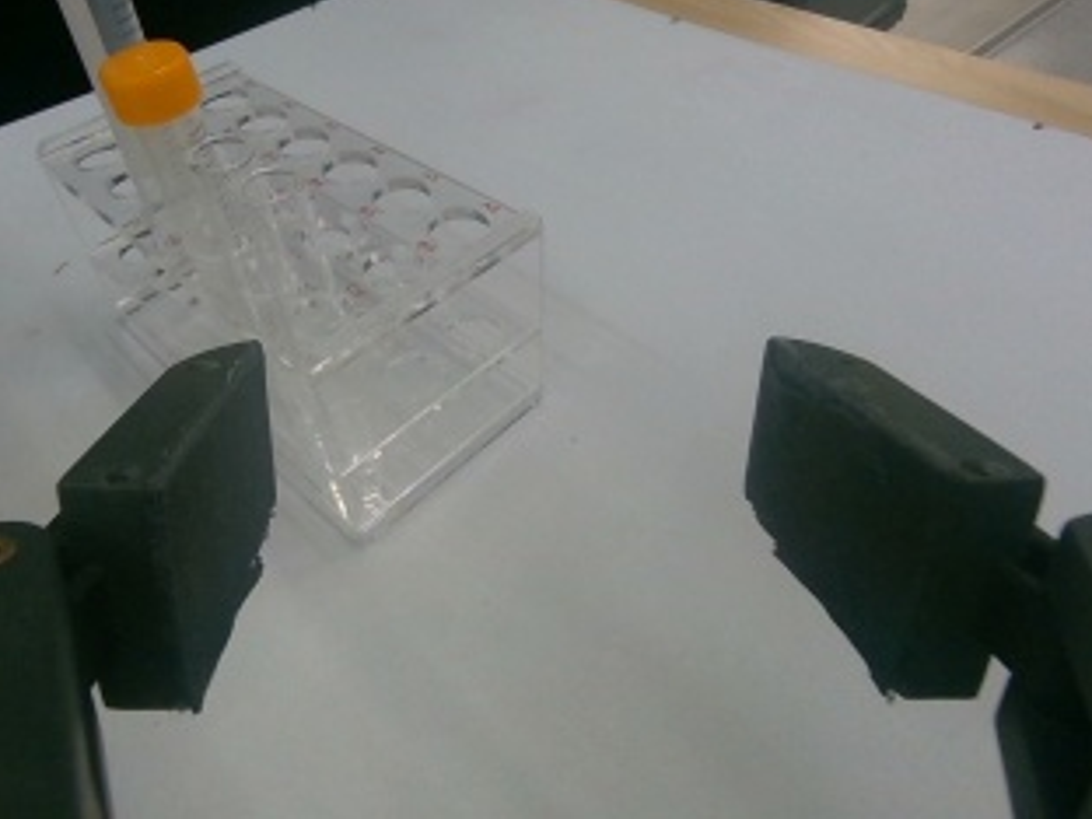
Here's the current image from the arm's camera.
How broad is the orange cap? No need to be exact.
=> Approx. 2cm
